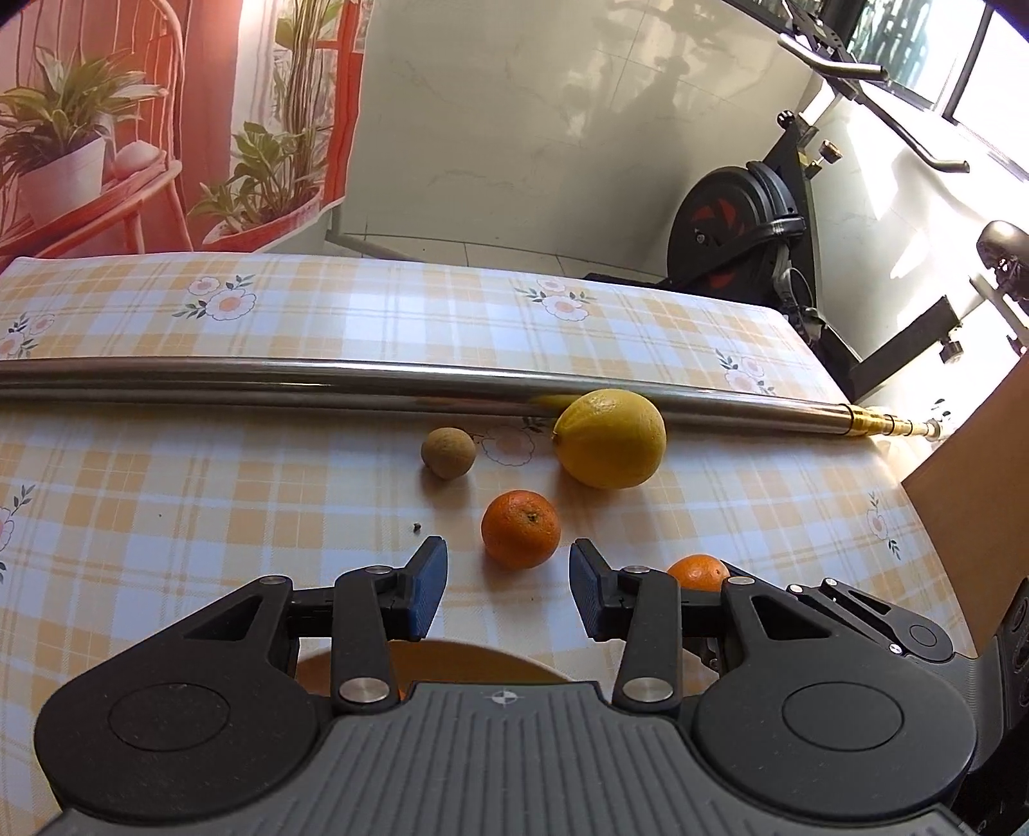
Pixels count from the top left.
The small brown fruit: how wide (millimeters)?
28
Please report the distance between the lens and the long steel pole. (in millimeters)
250
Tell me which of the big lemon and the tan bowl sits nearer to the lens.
tan bowl
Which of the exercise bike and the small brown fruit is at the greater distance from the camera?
exercise bike
